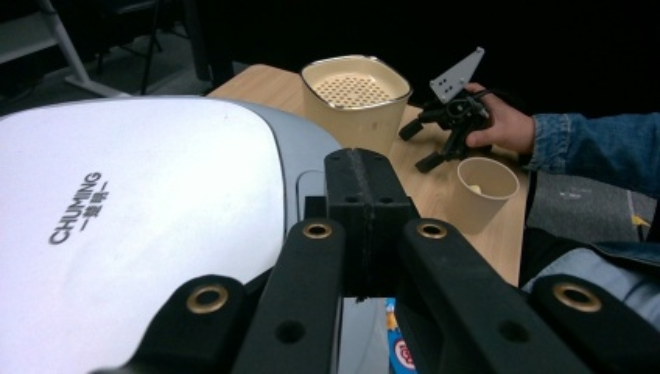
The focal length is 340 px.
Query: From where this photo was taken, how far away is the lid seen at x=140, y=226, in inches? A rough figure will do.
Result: roughly 5 in
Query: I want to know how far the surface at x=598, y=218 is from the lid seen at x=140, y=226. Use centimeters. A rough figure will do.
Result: roughly 170 cm
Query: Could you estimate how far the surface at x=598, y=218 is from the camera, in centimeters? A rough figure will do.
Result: roughly 136 cm
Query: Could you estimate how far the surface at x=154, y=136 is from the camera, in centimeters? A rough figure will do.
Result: roughly 17 cm
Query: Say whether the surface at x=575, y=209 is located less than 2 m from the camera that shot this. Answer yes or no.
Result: yes
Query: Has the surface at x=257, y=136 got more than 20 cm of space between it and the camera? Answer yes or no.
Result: no
